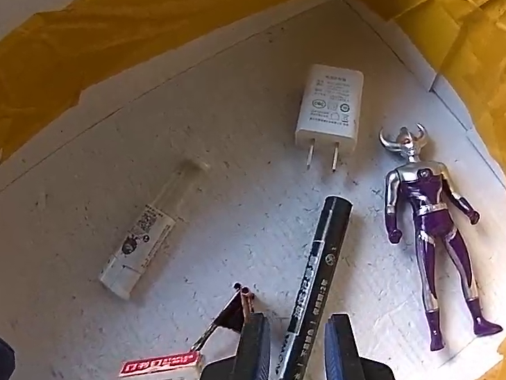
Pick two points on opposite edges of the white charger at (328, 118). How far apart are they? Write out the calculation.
True span ≈ 2.9 cm
Opposite edges: (299, 114), (357, 123)
Span in pixels = √((357 - 299)² + (123 - 114)²) = 59 px
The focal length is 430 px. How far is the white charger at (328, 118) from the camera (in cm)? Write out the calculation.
Distance = focal length × true span / span in pixels = 430 × 2.9 / 59 = 21.1 cm
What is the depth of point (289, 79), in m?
0.236
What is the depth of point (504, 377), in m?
0.137
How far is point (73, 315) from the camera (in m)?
0.198
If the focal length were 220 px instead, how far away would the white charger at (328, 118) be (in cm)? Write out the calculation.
Distance = focal length × true span / span in pixels = 220 × 2.9 / 59 = 10.8 cm
